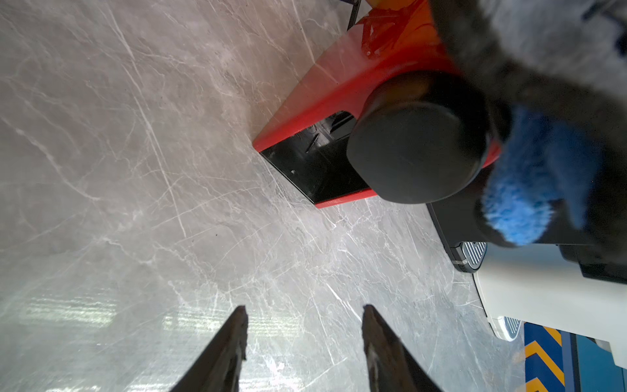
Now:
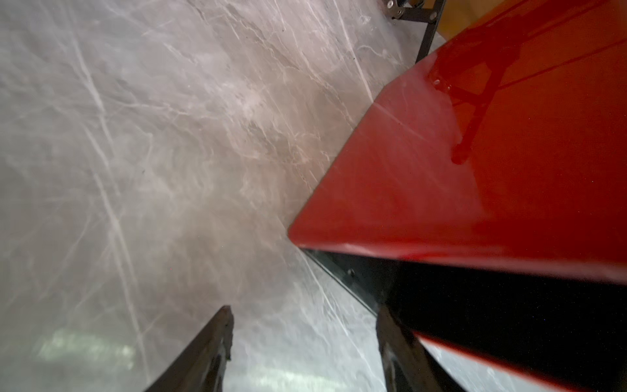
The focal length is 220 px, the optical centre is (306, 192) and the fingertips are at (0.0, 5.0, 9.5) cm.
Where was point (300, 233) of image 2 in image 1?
[261, 140]
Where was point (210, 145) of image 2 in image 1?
[200, 84]
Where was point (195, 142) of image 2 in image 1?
[191, 82]
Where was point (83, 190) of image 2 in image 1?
[129, 105]
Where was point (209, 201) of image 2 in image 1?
[202, 119]
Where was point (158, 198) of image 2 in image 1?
[172, 114]
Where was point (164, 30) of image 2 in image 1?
[164, 4]
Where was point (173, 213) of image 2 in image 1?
[181, 123]
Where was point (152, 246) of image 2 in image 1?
[171, 141]
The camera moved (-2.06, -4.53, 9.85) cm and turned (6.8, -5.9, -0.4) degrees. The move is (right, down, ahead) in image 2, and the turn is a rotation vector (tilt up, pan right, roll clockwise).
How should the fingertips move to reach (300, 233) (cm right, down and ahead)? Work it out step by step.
Match in image 1: (261, 140)
Lens distortion: small, but non-square pixels can throw off triangulation
Depth by eye ≈ 13.2 cm
Right of the camera ≈ -0.4 cm
Down from the camera ≈ 2.3 cm
Offset = (right, down, depth) - fingertips = (-0.4, 2.3, 13.2) - (0.0, 5.0, 9.5) = (-0.4, -2.7, 3.7) cm
Would the fingertips close on that exact spot? no
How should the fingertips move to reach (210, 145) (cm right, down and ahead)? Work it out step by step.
Match in image 1: (200, 84)
Lens distortion: small, but non-square pixels can throw off triangulation
Depth by eye ≈ 13.5 cm
Right of the camera ≈ -5.9 cm
Down from the camera ≈ -2.7 cm
Offset = (right, down, depth) - fingertips = (-5.9, -2.7, 13.5) - (0.0, 5.0, 9.5) = (-5.9, -7.7, 4.0) cm
Would the fingertips close on that exact spot? no
